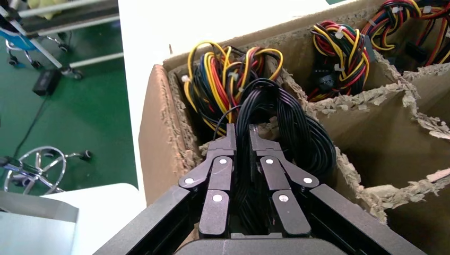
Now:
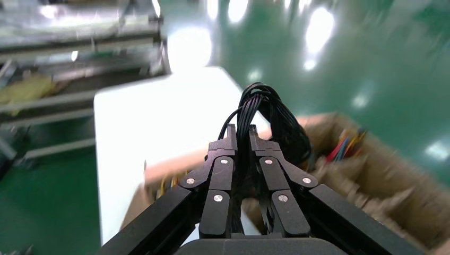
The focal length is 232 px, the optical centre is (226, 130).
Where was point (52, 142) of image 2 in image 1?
[93, 53]
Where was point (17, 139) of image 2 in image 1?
[62, 52]
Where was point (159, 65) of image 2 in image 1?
out of view
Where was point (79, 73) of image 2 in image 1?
out of view
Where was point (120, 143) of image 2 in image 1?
[149, 40]
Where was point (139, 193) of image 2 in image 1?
[155, 73]
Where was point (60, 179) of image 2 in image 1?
[105, 90]
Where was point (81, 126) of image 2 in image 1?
[119, 36]
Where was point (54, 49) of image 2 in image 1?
out of view
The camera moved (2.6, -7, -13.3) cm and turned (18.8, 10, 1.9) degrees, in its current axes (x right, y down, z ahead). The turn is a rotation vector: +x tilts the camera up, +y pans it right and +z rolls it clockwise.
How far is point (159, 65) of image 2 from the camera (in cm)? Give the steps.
Match in image 1: out of view, so can't triangulate
Depth ≈ 160.5 cm
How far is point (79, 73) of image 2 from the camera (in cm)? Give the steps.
Match in image 1: out of view, so can't triangulate
Depth ≈ 154.6 cm
